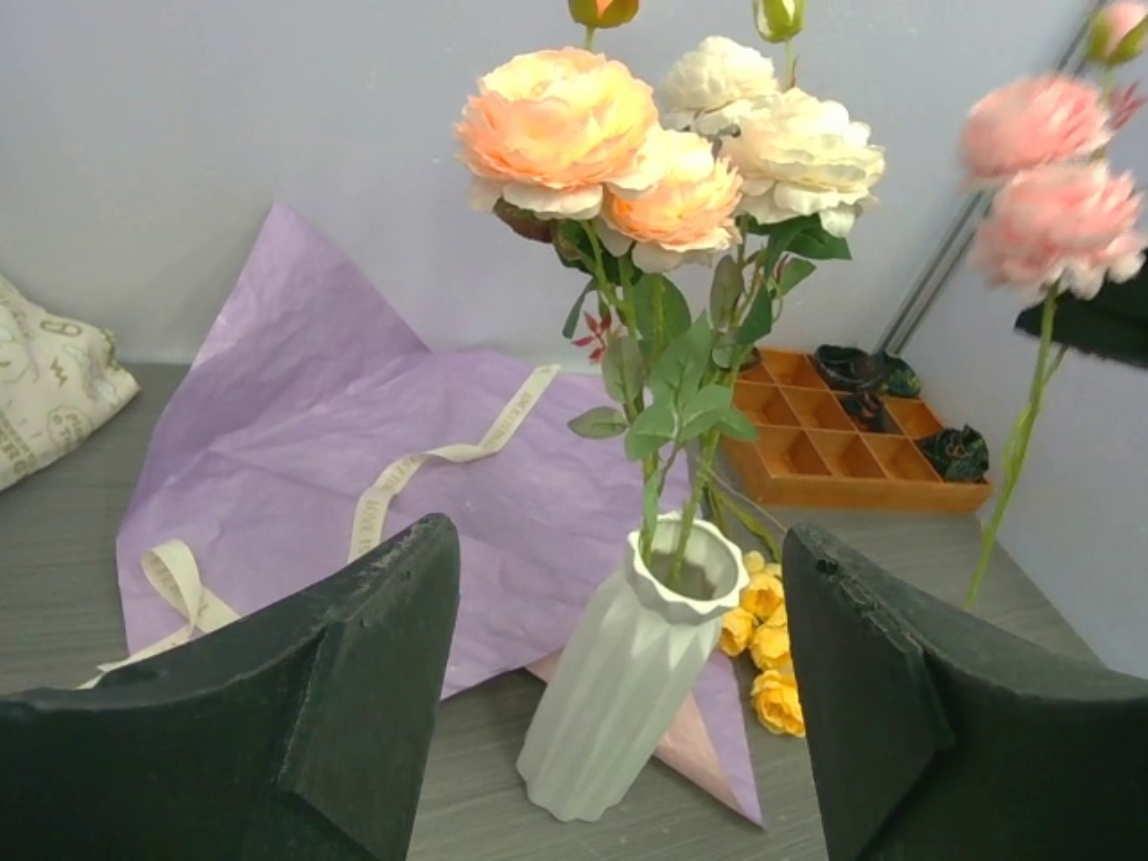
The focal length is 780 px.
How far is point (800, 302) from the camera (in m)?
1.045
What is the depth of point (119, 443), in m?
0.650
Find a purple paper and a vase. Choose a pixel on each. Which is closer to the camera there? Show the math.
Purple paper: pixel (314, 395), depth ≈ 75.6 cm
Vase: pixel (643, 641), depth ≈ 42.0 cm
Compare the depths: 42.0 < 75.6
Closer to the camera: vase
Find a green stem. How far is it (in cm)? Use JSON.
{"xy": [1050, 305], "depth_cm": 41.5}
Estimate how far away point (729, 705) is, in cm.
64.6
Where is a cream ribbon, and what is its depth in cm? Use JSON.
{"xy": [173, 574], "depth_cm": 55.2}
